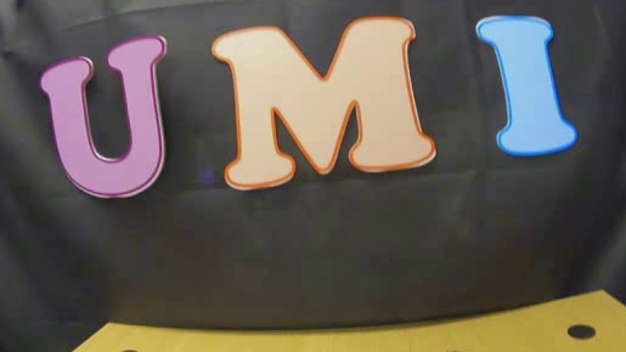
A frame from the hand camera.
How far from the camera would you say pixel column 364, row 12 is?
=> 60 cm.
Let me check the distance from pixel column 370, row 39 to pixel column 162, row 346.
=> 71 cm.
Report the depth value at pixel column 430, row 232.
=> 61 cm.
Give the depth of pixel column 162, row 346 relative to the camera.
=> 62 cm.
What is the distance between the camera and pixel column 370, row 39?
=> 58 cm.
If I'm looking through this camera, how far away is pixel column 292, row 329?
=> 67 cm.
